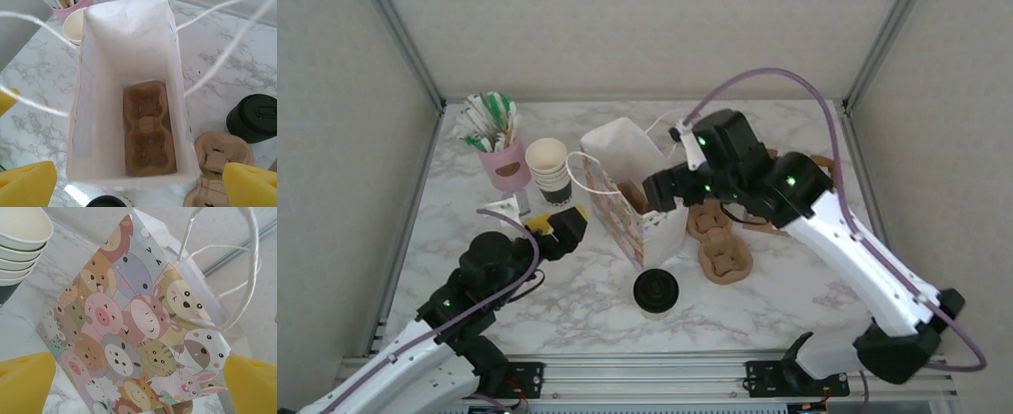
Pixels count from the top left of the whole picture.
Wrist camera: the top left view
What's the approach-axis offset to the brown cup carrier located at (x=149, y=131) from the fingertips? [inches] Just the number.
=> 9.7
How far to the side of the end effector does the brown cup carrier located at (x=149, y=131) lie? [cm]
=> right 2.1
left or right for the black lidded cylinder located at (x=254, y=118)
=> right
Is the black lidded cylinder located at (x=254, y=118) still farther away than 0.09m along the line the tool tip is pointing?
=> yes
